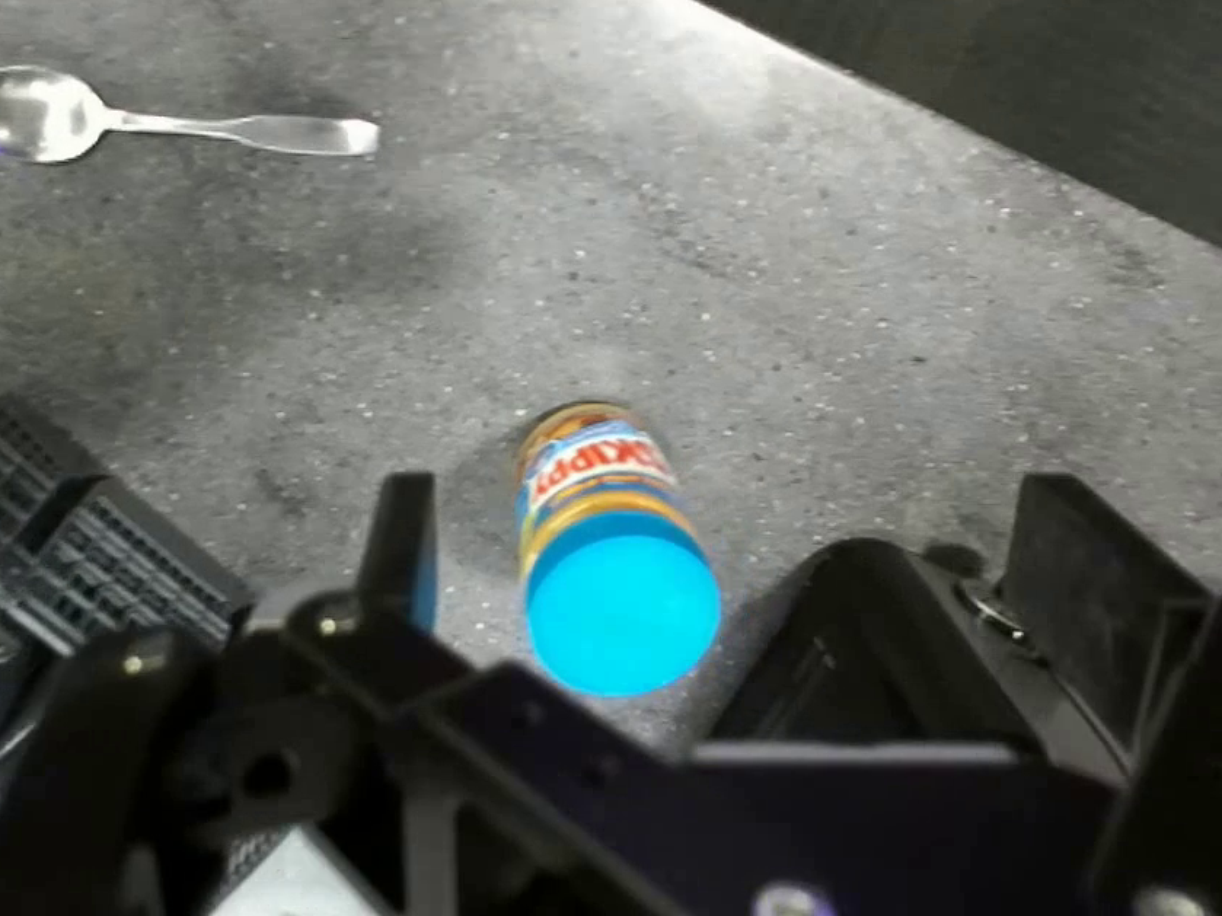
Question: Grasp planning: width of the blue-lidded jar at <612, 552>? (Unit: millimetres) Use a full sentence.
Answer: The real width of the blue-lidded jar at <612, 552> is roughly 67 millimetres.

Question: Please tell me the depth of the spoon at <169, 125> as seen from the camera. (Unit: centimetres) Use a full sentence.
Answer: The range from the camera to the spoon at <169, 125> is 45.4 centimetres.

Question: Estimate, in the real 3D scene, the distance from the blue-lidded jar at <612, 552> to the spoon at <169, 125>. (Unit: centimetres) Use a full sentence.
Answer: distance from the blue-lidded jar at <612, 552> to the spoon at <169, 125> is roughly 25.9 centimetres

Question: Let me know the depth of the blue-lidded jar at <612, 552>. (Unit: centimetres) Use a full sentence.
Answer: The blue-lidded jar at <612, 552> appears at a camera distance of 38.9 centimetres.

